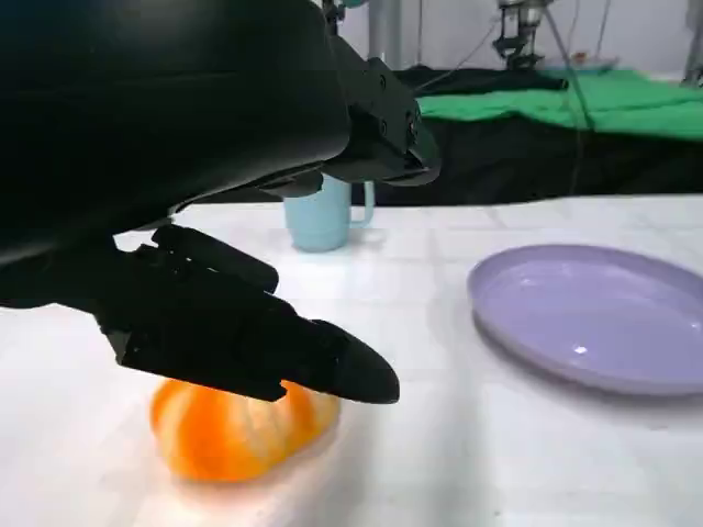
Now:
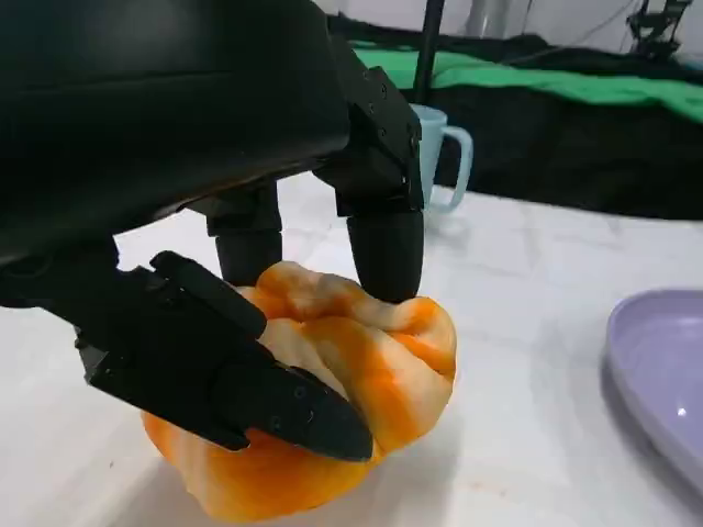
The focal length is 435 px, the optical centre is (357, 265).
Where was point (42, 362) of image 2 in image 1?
[101, 373]
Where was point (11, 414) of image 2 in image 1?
[96, 402]
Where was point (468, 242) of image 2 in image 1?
[384, 244]
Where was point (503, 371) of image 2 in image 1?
[410, 320]
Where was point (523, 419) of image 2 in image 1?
[423, 344]
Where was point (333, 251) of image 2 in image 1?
[285, 268]
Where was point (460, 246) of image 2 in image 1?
[379, 247]
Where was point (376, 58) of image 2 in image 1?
hidden
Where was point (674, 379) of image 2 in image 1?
[517, 303]
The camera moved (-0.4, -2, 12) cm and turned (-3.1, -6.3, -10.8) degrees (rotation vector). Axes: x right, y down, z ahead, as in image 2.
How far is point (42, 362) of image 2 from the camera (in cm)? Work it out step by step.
Same point in image 1: (101, 373)
Lens distortion: small
With the camera's turn undone = (101, 373) rotated by (3.1, 6.3, 10.8) degrees = (151, 301)
Disparity in x = 151 - 42 = 109 px
Pixels from centre = 151 - 357 = -206 px
Depth = (focal length · move right - pixels from centre · move ahead) / disparity = (435 · (-0.4) - (-206) · 12) / 109 = (-174 - (-2472)) / 109 = 2298 / 109 = 21.1 cm
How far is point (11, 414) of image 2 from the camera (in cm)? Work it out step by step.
Same point in image 1: (96, 402)
Lens distortion: small
With the camera's turn undone = (96, 402) rotated by (3.1, 6.3, 10.8) degrees = (143, 326)
Disparity in x = 143 - 11 = 132 px
Pixels from centre = 143 - 357 = -214 px
Depth = (focal length · move right - pixels from centre · move ahead) / disparity = (435 · (-0.4) - (-214) · 12) / 132 = (-174 - (-2568)) / 132 = 2394 / 132 = 18.1 cm
